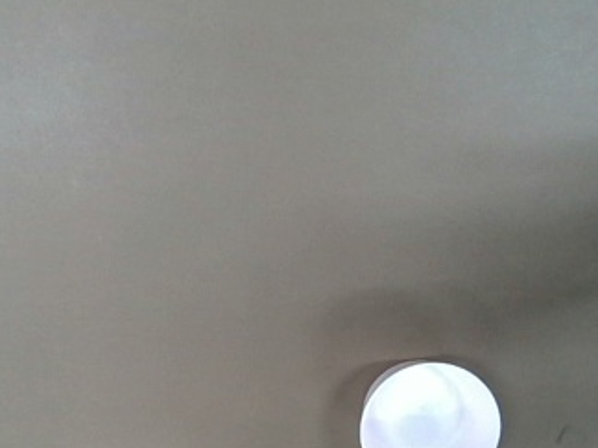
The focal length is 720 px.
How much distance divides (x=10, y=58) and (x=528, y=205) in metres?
0.465

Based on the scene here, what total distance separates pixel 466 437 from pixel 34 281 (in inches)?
16.20

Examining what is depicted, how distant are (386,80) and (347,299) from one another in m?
0.192

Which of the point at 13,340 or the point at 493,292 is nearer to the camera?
the point at 13,340

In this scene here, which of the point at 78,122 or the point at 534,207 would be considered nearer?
the point at 78,122

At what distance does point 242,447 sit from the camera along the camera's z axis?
2.145ft

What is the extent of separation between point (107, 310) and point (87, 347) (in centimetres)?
4.0

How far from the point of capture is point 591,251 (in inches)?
26.20

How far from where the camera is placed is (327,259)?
0.641 m

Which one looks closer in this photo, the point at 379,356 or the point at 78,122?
the point at 78,122

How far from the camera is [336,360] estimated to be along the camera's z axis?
653 mm

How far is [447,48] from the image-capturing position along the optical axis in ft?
2.067

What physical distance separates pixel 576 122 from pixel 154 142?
361mm

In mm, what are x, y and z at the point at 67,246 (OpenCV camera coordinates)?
(-205, 19, 614)

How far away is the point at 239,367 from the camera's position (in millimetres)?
644

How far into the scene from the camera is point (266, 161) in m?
0.625

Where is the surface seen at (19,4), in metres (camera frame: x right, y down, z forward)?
(-0.236, -0.186, 0.585)

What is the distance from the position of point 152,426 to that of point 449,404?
270 mm

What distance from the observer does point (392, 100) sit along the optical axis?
0.630 m

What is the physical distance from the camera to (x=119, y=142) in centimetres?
60.9

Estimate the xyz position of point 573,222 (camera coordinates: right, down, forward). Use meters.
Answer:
(0.235, -0.001, 0.660)
